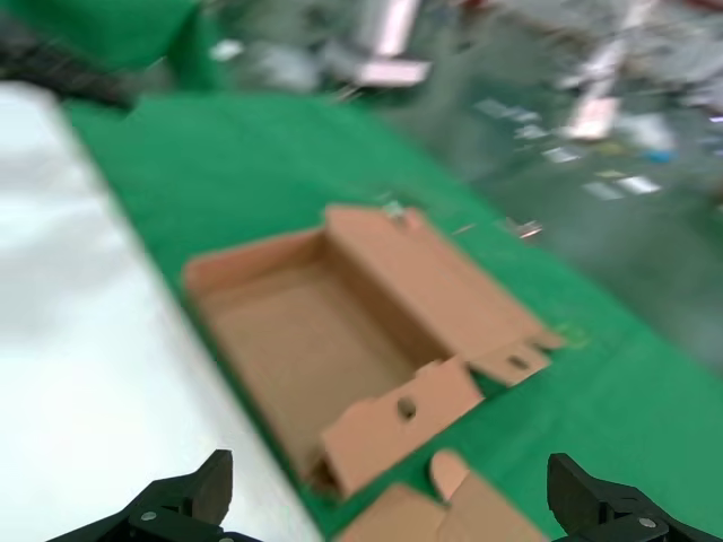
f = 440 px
Estimate depth: the spot at (512, 124). Use feet.
Answer:
The distance from the camera to the spot at (512, 124) is 11.1ft.
When you look at this picture and think about how far things are from the camera, which would you say is nearer, the spot at (690, 255) or the spot at (531, 478)?
Answer:
Between the spot at (690, 255) and the spot at (531, 478), the one more in the foreground is the spot at (531, 478).
Tell me the distance from the viewpoint to the spot at (707, 300). Use feet.
Answer:
By my estimate, the spot at (707, 300) is 7.5ft from the camera.
What distance separates the spot at (227, 32) from the camera in feet?
Answer:
In this image, the depth of the spot at (227, 32) is roughly 10.2ft.
Seen from the camera, which is farther off, the spot at (261, 398) or the spot at (462, 206)?
Answer:
Between the spot at (261, 398) and the spot at (462, 206), the object deeper in the scene is the spot at (462, 206).
